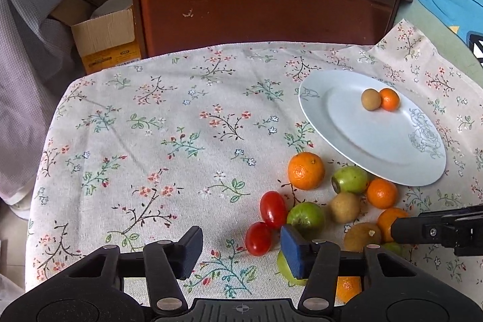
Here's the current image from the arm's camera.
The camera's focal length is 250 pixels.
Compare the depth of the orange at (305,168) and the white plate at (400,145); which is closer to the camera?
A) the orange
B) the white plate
A
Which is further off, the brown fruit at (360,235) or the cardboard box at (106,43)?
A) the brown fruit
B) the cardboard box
B
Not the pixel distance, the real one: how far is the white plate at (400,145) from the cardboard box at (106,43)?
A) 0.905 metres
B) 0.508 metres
B
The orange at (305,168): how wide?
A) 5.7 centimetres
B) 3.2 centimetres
B
